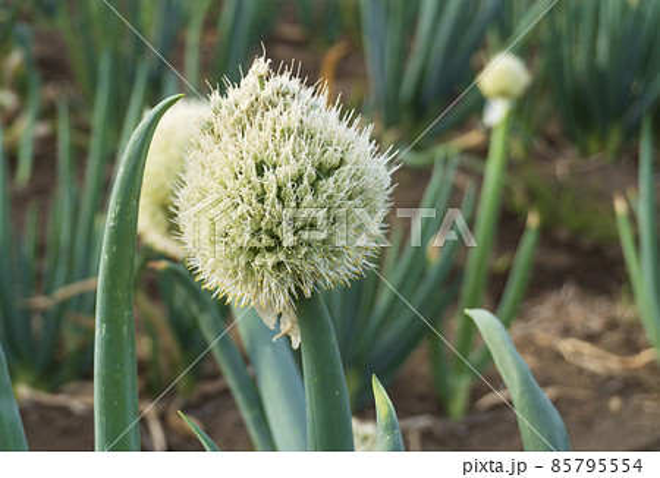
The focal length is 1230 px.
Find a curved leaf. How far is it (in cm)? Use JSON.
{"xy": [226, 358], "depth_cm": 38.1}
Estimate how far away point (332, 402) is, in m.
0.315
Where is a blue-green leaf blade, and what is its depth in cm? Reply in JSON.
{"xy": [121, 301], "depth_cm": 30.1}
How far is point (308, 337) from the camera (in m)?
0.310
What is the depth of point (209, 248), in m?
0.301
